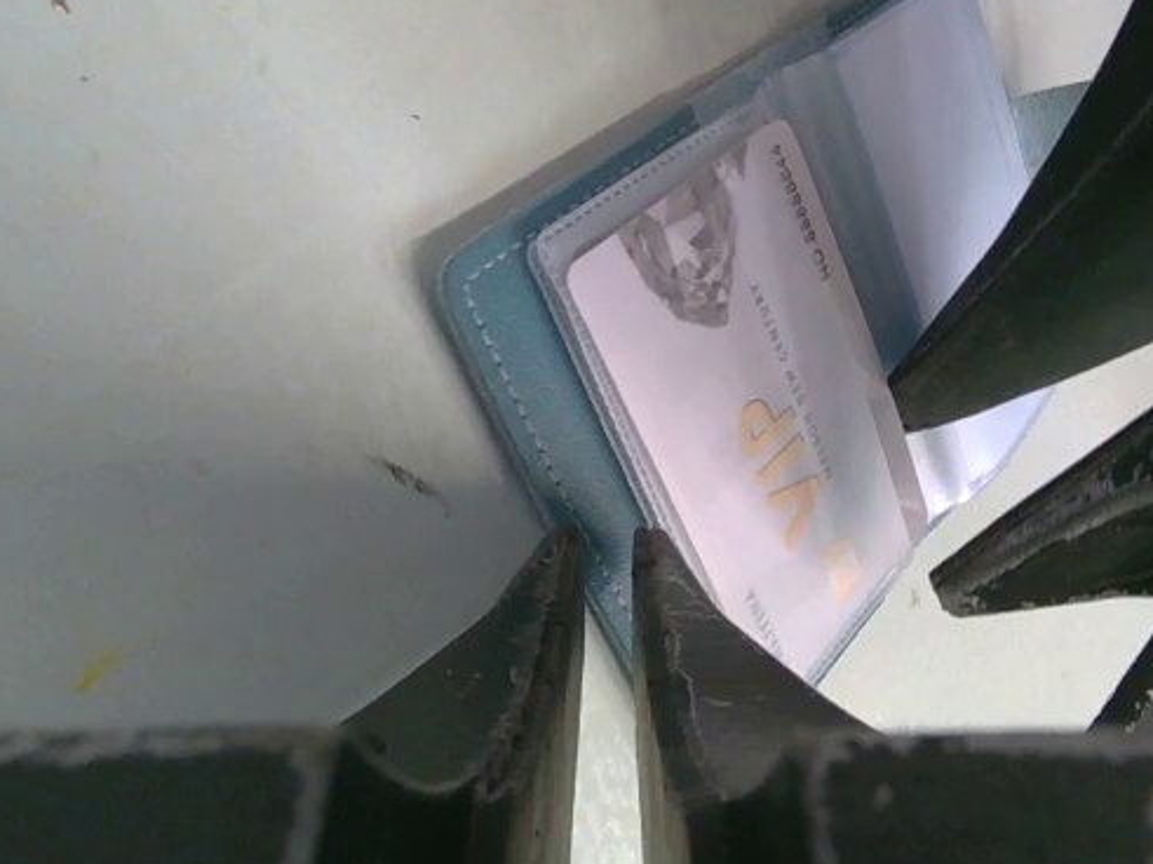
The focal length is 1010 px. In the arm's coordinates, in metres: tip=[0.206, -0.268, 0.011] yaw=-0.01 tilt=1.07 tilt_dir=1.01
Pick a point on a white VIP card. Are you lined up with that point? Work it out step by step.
White VIP card: at (710, 289)
Spot straight below the gripper: (571, 544)
Error right in the picture ≈ 0.019 m
Error up in the picture ≈ 0.039 m
Picture right, in the arm's axes = (cos(yaw), sin(yaw)) = (cos(-0.01), sin(-0.01)) = (1.000, -0.010)
Picture up, in the arm's axes = (-sin(yaw), cos(yaw)) = (0.010, 1.000)
Move = error right · picture right + error up · picture up = 0.019 · (1.000, -0.010) + 0.039 · (0.010, 1.000) = (0.019, 0.039) m
Goal = tip + move = (0.206, -0.268) + (0.019, 0.039) = (0.225, -0.229) m
Distance to move = √(0.019² + 0.039²) = 0.043 m
Lined up (within 0.02 m)? 0.043 ≥ 0.02, so no
